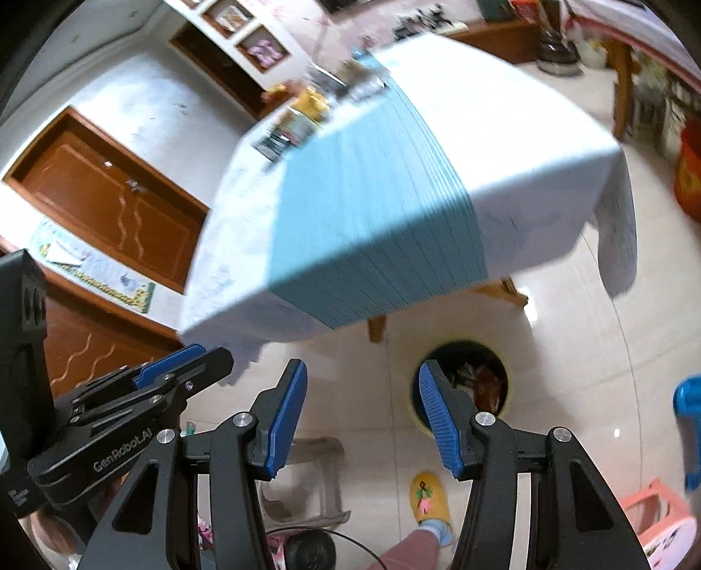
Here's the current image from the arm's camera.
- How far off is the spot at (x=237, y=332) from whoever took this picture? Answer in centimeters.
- 38.0 centimeters.
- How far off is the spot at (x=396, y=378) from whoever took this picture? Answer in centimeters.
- 84.0 centimeters.
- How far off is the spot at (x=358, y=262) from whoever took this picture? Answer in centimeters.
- 27.2 centimeters.
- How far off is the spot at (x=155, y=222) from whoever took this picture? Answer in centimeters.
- 185.6 centimeters.
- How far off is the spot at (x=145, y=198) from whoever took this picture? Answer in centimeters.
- 178.4 centimeters.
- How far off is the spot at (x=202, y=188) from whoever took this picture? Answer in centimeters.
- 228.9 centimeters.
